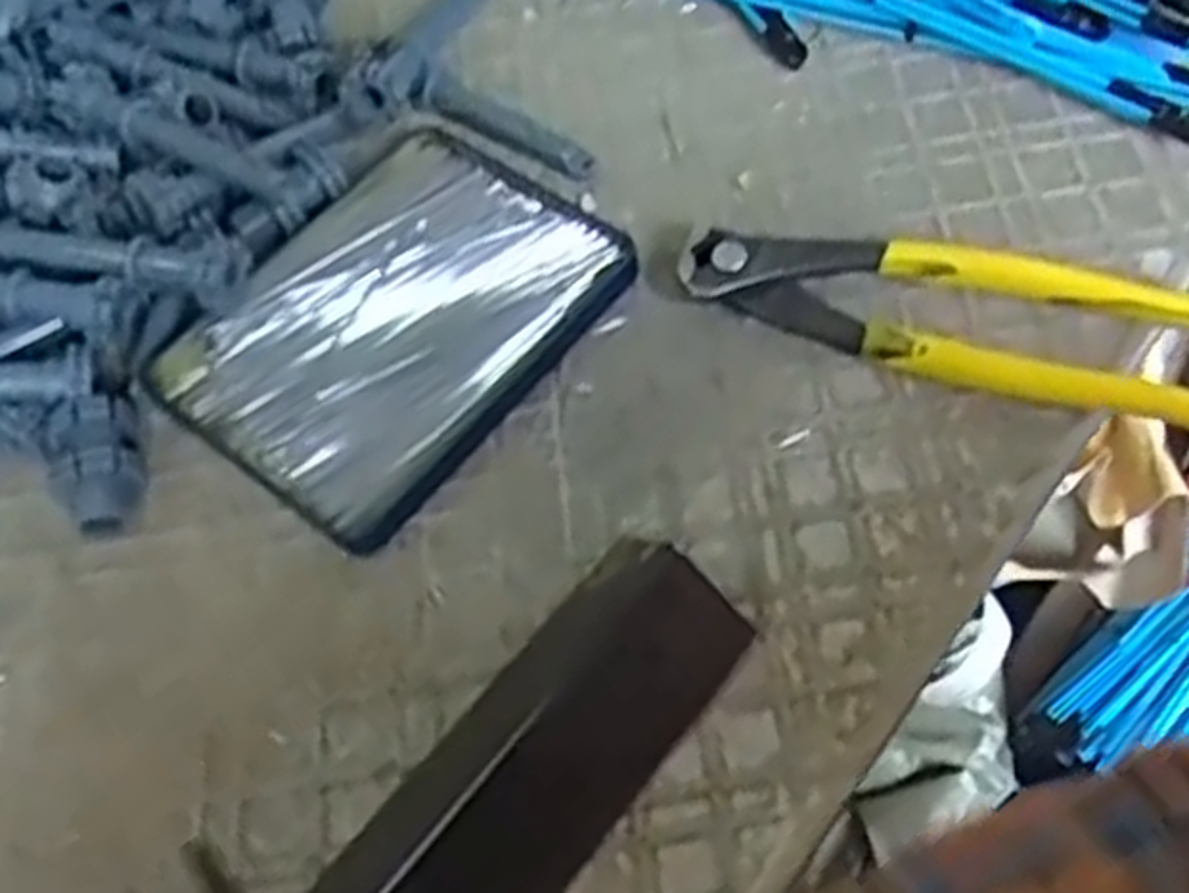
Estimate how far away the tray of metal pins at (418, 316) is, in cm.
41.5
